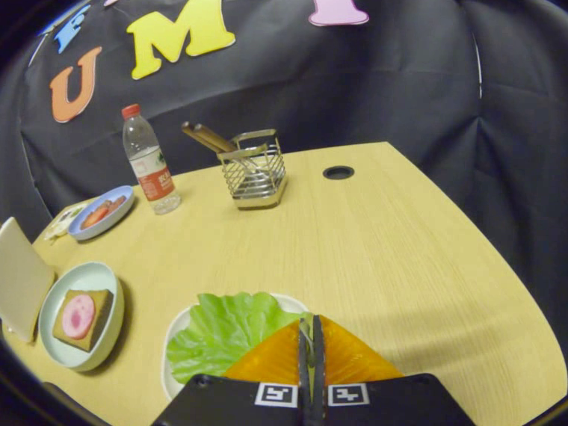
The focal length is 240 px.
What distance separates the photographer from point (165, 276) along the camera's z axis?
0.28 metres

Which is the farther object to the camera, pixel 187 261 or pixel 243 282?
pixel 187 261

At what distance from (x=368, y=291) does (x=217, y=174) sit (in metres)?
0.48

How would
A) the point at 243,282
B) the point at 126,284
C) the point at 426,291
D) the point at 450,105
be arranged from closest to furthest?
the point at 426,291, the point at 243,282, the point at 126,284, the point at 450,105

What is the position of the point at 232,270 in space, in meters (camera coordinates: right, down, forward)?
(-0.062, 0.075, 0.269)

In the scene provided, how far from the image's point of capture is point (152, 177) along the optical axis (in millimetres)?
390

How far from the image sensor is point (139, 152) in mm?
358

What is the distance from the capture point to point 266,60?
1.750 feet

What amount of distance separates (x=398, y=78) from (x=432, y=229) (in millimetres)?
553

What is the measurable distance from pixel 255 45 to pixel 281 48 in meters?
0.07

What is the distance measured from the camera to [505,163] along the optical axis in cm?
41.7

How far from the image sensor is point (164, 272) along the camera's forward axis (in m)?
0.29

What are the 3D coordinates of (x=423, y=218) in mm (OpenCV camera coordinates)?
(174, 8, 267)

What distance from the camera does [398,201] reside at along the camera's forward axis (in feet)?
1.03

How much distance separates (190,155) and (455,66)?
861 millimetres

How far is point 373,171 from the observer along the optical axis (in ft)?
1.36

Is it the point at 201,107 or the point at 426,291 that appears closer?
the point at 426,291

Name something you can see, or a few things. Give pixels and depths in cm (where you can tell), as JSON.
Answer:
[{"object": "wire holder", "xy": [255, 173]}, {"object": "white tray", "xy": [173, 338]}, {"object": "small blue dish", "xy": [119, 211], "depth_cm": 43.5}, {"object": "green lettuce leaf", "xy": [223, 330], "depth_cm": 16.5}, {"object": "wooden tabletop", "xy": [399, 263], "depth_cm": 21.6}, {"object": "white toaster", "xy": [14, 278]}]
